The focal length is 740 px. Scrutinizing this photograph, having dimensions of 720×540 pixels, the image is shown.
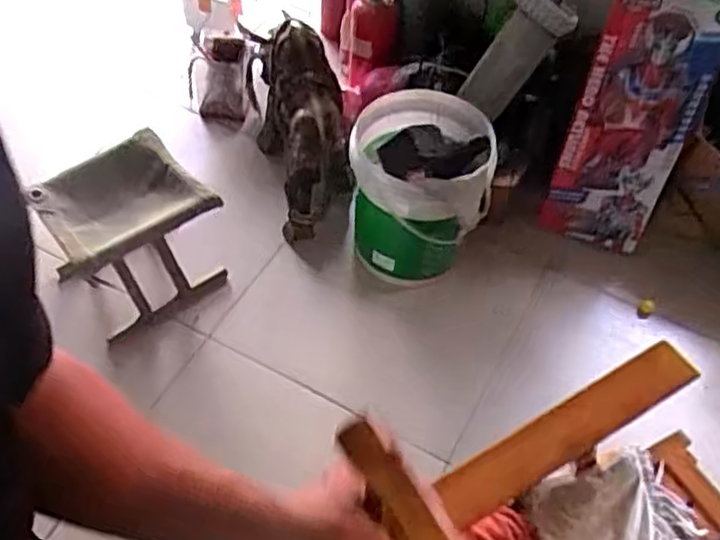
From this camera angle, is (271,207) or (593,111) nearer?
(593,111)

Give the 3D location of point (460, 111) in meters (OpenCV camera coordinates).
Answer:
(0.216, -0.341, 1.602)

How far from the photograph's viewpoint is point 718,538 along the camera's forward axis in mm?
1088

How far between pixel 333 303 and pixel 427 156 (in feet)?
1.489

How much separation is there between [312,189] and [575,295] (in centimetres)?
69.3

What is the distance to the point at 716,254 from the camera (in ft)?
5.862

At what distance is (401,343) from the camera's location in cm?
177.7

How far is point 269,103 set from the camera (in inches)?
75.58

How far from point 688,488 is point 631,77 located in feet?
2.895

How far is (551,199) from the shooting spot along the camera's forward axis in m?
1.806

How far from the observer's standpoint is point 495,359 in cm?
180.7

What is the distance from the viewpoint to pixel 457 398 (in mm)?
1747

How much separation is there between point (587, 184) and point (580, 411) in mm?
942

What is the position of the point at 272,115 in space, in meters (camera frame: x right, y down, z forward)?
(-0.222, -0.393, 1.893)

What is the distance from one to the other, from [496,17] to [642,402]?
1071 mm

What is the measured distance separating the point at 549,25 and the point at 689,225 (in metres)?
0.599

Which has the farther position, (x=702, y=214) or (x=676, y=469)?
(x=702, y=214)

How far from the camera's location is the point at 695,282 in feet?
5.825

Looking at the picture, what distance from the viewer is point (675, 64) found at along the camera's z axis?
5.092ft

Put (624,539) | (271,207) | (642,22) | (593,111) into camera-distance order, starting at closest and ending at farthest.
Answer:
(624,539) → (642,22) → (593,111) → (271,207)

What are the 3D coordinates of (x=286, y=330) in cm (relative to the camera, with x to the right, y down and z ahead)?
(-16.7, 13.7, 169.0)

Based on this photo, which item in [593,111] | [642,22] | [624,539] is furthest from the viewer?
[593,111]
